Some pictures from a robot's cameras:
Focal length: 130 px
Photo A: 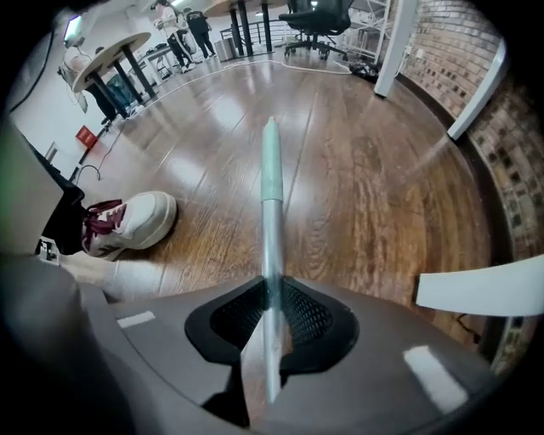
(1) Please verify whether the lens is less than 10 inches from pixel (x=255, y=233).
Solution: yes
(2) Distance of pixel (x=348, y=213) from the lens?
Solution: about 7 inches
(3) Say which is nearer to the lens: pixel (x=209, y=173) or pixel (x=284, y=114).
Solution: pixel (x=209, y=173)
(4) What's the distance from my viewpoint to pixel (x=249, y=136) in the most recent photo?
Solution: about 10 inches
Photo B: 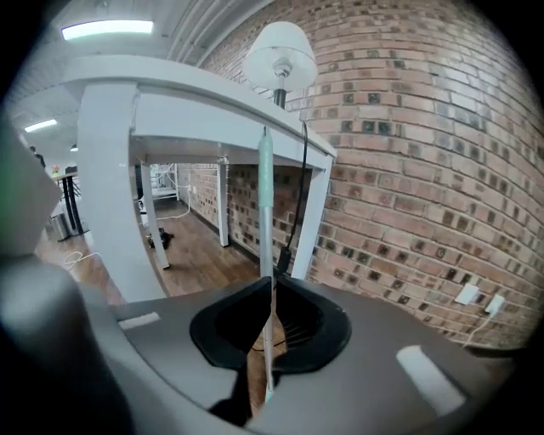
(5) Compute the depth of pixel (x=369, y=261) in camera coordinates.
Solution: about 17 inches
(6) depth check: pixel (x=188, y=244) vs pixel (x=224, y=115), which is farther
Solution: pixel (x=188, y=244)
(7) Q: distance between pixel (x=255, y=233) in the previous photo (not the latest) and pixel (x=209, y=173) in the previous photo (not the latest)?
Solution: about 6 inches
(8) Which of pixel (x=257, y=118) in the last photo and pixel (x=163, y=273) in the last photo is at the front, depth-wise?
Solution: pixel (x=257, y=118) in the last photo
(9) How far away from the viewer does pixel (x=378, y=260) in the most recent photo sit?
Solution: about 16 inches
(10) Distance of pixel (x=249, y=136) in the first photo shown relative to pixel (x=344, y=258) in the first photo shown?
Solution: about 11 inches
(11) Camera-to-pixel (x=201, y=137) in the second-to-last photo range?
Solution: about 11 inches
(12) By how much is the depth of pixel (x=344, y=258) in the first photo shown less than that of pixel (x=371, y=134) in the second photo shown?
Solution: 7 inches
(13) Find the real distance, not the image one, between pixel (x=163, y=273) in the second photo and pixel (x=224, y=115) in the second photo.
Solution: about 40 inches
